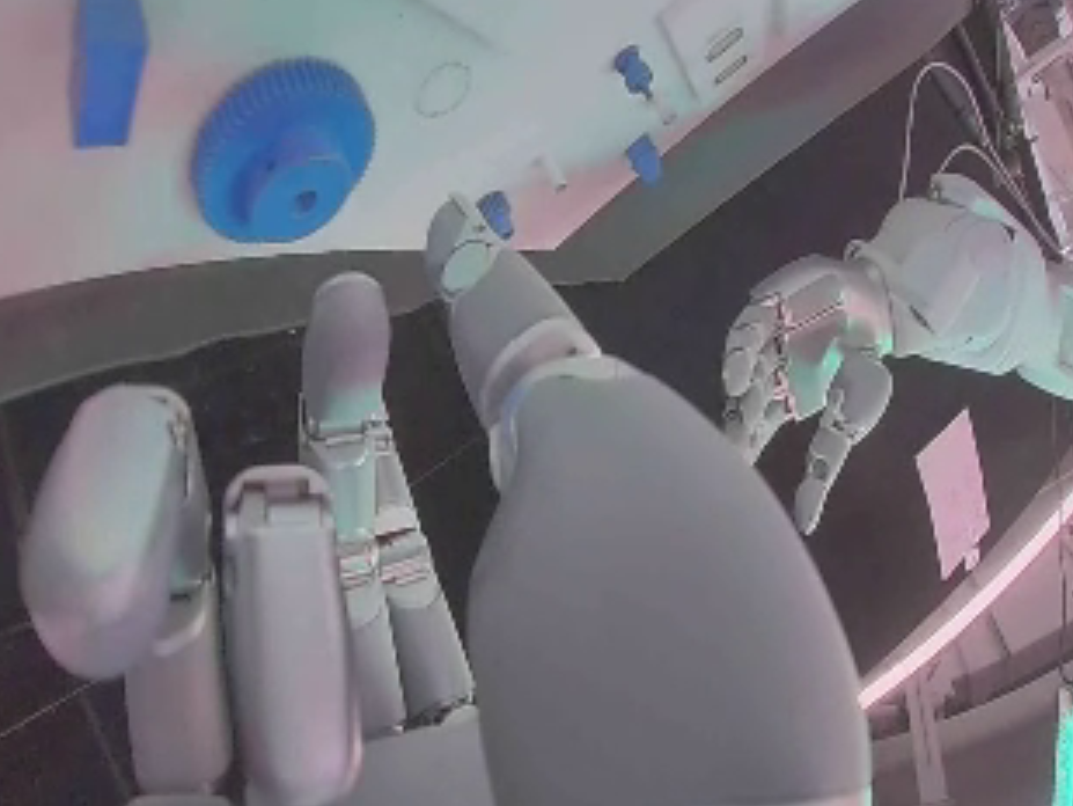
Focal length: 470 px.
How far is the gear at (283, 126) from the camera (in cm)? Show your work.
Real size ≈ 4.7 cm
Edges: (283, 60), (283, 241)
Size in pixels = 241 - 60 = 181 px
Depth = focal length * real size / size in pixels = 470 * 4.7 / 181 = 12.2 cm
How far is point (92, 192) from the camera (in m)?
0.097
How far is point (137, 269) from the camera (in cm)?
13.8
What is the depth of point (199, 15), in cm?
7.9
